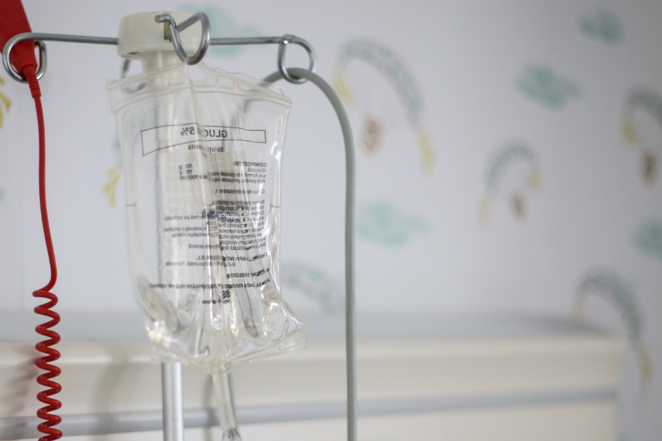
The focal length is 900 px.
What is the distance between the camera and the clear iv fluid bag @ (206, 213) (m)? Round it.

0.55 meters, roughly.

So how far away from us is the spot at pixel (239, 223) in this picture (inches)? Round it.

Roughly 22 inches from the viewpoint.

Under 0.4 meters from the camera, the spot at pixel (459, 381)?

No.

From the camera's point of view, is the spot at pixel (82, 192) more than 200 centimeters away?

No.

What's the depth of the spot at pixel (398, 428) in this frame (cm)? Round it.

Around 79 centimeters.

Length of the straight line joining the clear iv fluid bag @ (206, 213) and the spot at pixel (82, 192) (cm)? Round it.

Around 22 centimeters.

